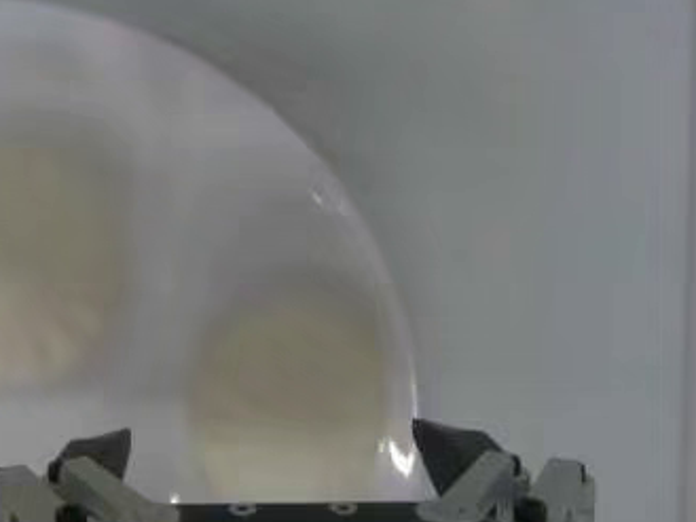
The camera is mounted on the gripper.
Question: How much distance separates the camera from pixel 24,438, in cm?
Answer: 23.6 centimetres

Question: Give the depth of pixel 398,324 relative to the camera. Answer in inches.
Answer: 11.2 inches

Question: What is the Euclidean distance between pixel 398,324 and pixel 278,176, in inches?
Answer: 3.0 inches

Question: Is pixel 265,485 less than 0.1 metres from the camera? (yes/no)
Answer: No

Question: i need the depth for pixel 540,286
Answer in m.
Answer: 0.350 metres

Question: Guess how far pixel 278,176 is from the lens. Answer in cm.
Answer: 26.5 centimetres

